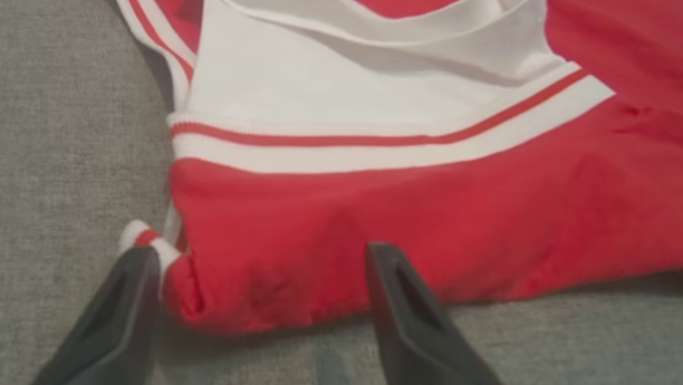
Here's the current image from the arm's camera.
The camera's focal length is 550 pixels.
(1) What is the depth value of pixel (299, 128)? Give it in mm.
Solution: 152 millimetres
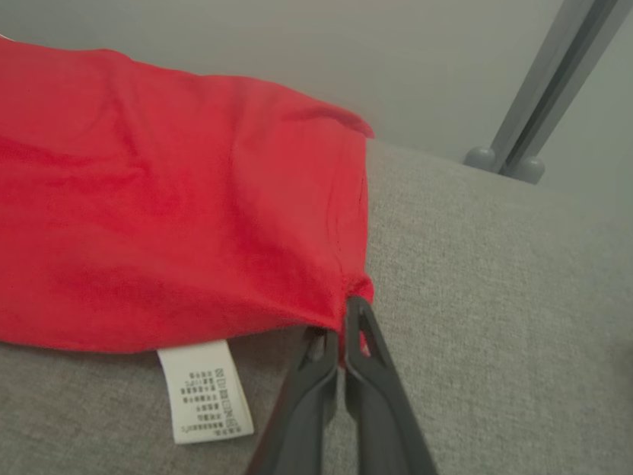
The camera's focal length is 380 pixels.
(2) What is the depth value of pixel (546, 381)? Give it in mm.
Solution: 164 millimetres
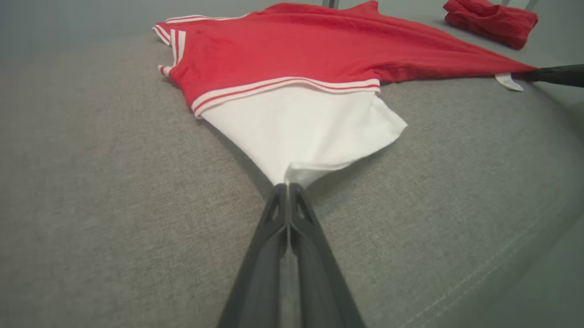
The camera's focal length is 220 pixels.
(3) What is the depth value of pixel (82, 305)? Give it in mm.
Solution: 98 millimetres
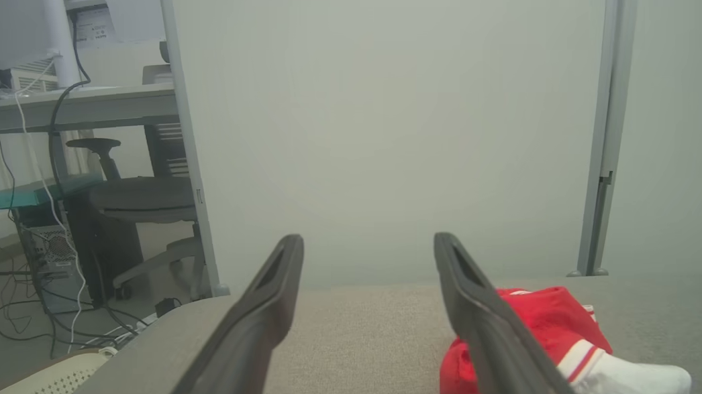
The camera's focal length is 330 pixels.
(4) What is the depth value of pixel (395, 127)? Give it in mm.
Solution: 773 millimetres
